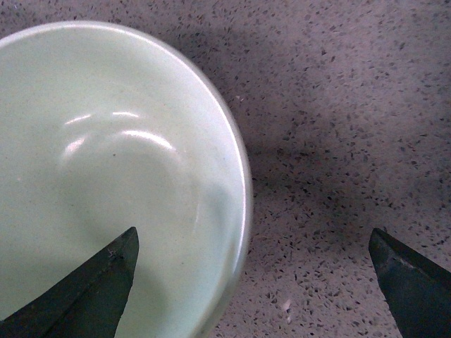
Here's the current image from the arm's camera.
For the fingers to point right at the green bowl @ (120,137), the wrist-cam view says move up.
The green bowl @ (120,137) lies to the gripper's left.
